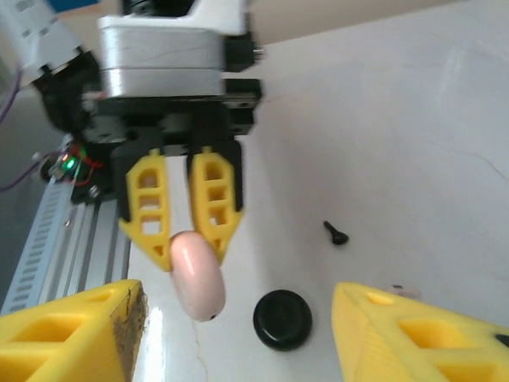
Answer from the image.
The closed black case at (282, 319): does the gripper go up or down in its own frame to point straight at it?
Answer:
down
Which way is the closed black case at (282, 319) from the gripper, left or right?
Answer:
right
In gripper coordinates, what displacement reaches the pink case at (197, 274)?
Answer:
0.019 m left / 0.042 m down / 0.055 m forward
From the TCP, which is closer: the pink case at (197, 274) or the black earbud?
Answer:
pink case
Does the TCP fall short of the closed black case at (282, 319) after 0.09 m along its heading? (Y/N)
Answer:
Y
